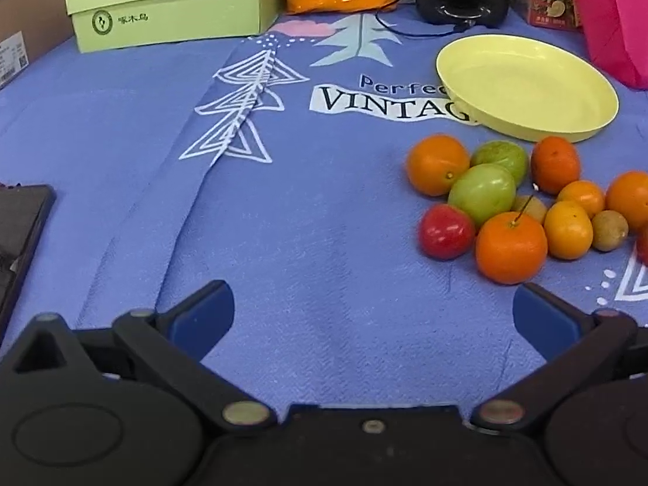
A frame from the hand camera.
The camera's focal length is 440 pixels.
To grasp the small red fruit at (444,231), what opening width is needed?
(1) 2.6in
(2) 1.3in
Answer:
(2)
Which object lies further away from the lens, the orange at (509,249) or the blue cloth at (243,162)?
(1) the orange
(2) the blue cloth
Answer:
(2)
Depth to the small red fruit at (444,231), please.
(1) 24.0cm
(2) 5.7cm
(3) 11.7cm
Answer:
(1)
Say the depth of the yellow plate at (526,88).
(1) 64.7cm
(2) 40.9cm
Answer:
(2)
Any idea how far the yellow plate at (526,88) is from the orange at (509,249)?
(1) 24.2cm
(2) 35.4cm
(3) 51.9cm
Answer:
(1)
